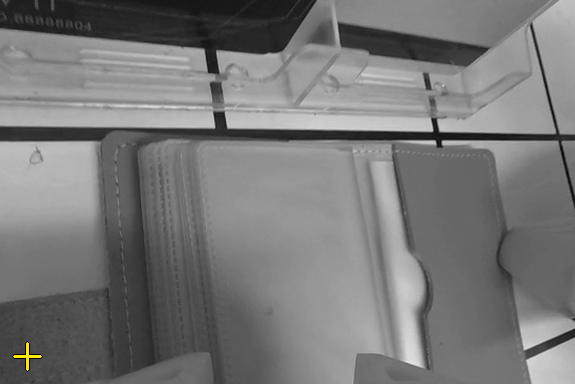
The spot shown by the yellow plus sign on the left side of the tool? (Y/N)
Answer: Y.
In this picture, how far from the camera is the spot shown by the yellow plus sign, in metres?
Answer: 0.10 meters.
